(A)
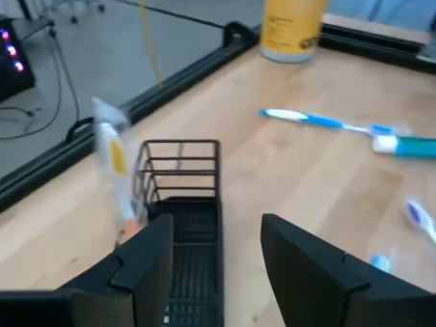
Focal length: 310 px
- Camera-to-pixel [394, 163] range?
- Roughly 41.8 centimetres from the viewpoint.
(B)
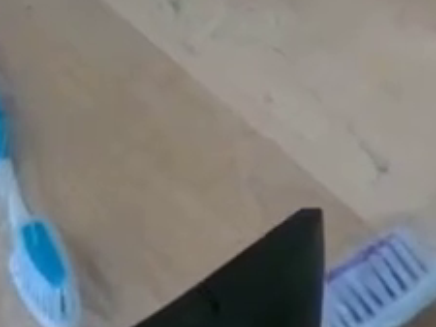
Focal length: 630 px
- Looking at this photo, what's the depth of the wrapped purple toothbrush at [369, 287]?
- Its depth is about 13.0 centimetres.
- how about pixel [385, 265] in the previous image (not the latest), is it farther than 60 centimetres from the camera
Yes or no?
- No
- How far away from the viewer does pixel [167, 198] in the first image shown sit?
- Its depth is about 35.9 centimetres.
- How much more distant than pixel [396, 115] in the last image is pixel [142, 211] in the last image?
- Around 3.2 centimetres deeper.
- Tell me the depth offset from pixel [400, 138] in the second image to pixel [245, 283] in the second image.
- Roughly -6.6 centimetres.
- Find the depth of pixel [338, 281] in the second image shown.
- Somewhere near 13.5 centimetres.
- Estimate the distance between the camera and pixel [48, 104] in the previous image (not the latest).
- Its depth is about 203.2 centimetres.
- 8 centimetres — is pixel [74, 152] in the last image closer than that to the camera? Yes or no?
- No
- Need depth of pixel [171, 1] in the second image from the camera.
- Approximately 20.3 centimetres.
